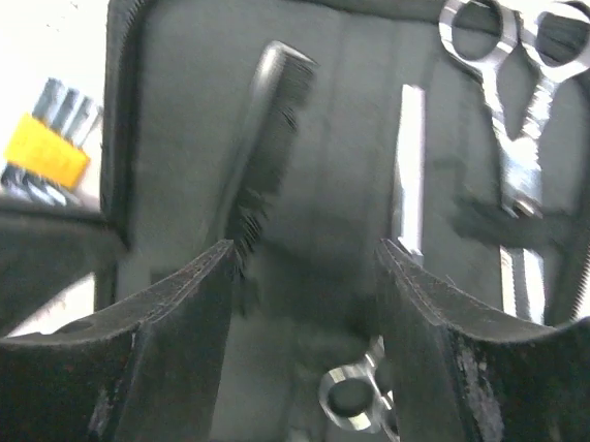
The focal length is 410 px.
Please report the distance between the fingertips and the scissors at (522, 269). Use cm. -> 9
